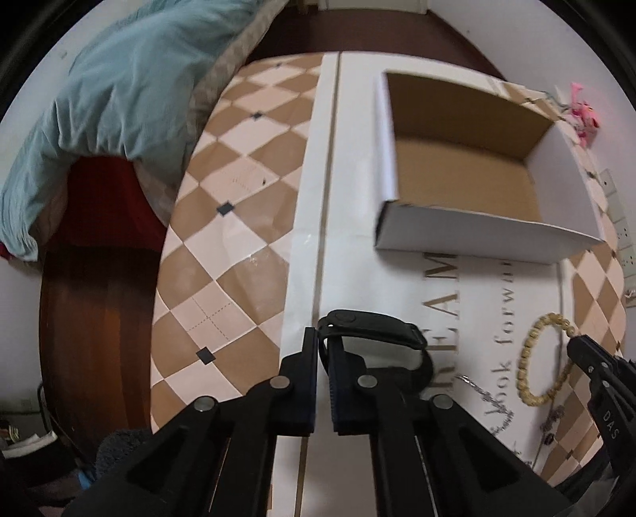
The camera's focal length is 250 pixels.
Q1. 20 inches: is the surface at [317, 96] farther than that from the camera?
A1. No

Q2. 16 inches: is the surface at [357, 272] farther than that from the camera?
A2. No

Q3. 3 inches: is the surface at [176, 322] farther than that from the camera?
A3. Yes

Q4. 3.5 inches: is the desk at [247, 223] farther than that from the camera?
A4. Yes

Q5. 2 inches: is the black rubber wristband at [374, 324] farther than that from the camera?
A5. Yes

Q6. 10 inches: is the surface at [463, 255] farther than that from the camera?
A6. No

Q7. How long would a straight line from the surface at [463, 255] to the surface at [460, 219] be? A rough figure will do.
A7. 3 inches

